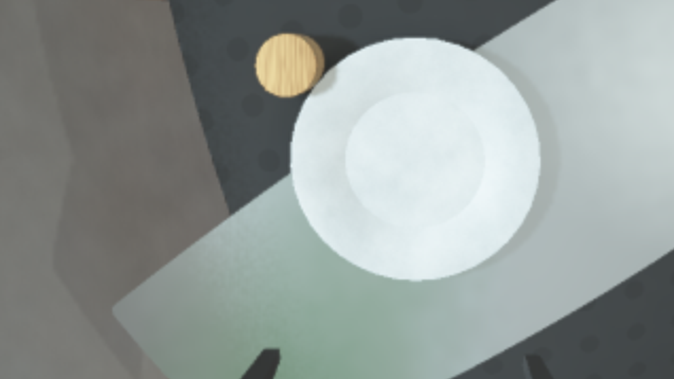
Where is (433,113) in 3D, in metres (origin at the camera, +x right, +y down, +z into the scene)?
(0.074, -0.059, 0.393)

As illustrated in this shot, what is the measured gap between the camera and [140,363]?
0.764 meters

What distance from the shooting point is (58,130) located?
70.0cm

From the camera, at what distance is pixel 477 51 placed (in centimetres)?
37.8

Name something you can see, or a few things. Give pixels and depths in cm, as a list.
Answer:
- plate [416, 159]: 40.6 cm
- cylinder [289, 64]: 37.8 cm

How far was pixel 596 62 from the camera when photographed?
1.187 feet

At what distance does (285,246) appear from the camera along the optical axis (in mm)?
452

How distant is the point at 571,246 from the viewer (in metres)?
0.408

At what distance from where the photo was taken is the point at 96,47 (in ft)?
2.688

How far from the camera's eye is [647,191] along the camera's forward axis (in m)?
0.382
